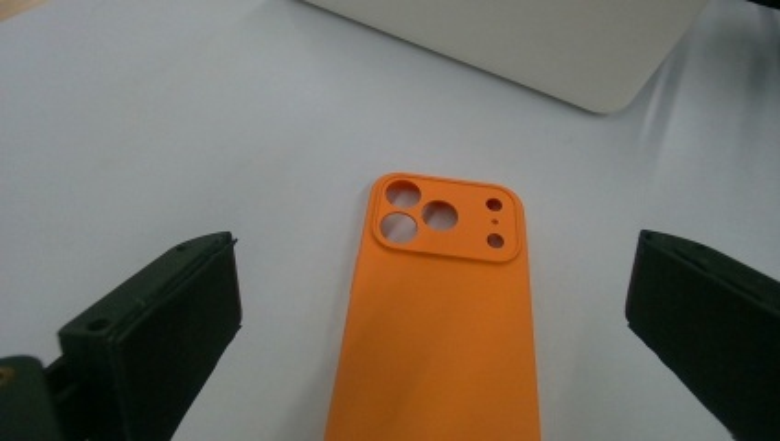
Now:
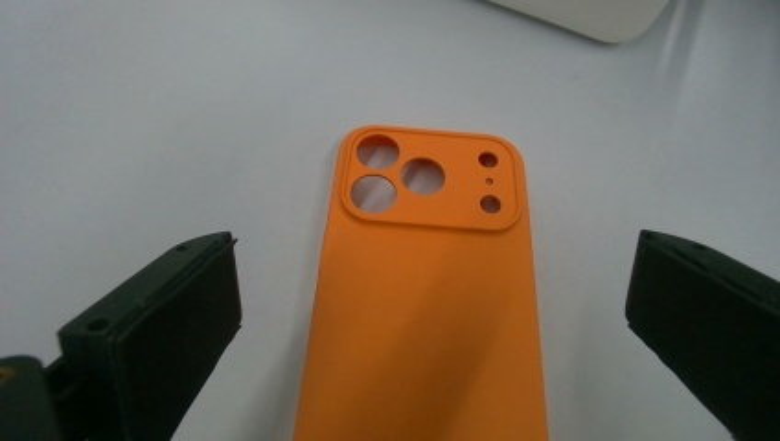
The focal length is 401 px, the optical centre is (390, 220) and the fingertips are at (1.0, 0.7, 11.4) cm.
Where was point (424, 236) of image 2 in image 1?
[439, 263]
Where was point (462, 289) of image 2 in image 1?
[470, 309]
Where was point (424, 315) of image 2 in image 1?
[436, 329]
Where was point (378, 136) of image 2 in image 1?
[403, 182]
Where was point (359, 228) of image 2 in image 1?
[386, 255]
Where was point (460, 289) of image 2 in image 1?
[468, 309]
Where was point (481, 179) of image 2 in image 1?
[487, 219]
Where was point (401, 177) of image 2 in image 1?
[422, 215]
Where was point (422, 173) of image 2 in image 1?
[438, 213]
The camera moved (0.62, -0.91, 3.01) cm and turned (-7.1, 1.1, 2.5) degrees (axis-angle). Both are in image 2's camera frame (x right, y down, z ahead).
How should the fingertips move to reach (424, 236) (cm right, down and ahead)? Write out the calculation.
Match in image 1: (439, 263)
Lens distortion: small
Corrected for the turn = (439, 263) rotated by (7.1, -1.1, -2.5) degrees = (432, 211)
Disparity in y = 211 - 236 = -25 px
Pixels from centre = 211 - 220 = -9 px
Depth = (focal length * move down - pixels from centre * move ahead) / disparity = (401 * (-0.91) - (-9) * 3.01) / (-25) = (-364.91 - (-27.09)) / (-25) = -337.82 / (-25) = 13.5 cm
Right of the camera = (x - centre x) * depth / focal length = (424 - 390) * 13.5 / 401 = 1.1 cm
Down from the camera = (y - centre y) * depth / focal length = (236 - 220) * 13.5 / 401 = 0.5 cm
Offset = (right, down, depth) - fingertips = (1.1, 0.5, 13.5) - (1.0, 0.7, 11.4) = (0.1, -0.2, 2.1) cm
Between the fingers? no
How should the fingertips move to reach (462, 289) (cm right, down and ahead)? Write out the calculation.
Match in image 1: (470, 309)
Lens distortion: small
Corrected for the turn = (470, 309) rotated by (7.1, -1.1, -2.5) degrees = (463, 254)
Disparity in y = 254 - 289 = -35 px
Pixels from centre = 254 - 220 = 34 px
Depth = (focal length * move down - pixels from centre * move ahead) / disparity = (401 * (-0.91) - 34 * 3.01) / (-35) = (-364.91 - 102.34) / (-35) = -467.25 / (-35) = 13.3 cm
Right of the camera = (x - centre x) * depth / focal length = (462 - 390) * 13.3 / 401 = 2.4 cm
Down from the camera = (y - centre y) * depth / focal length = (289 - 220) * 13.3 / 401 = 2.3 cm
Offset = (right, down, depth) - fingertips = (2.4, 2.3, 13.3) - (1.0, 0.7, 11.4) = (1.4, 1.6, 1.9) cm
Between the fingers? no
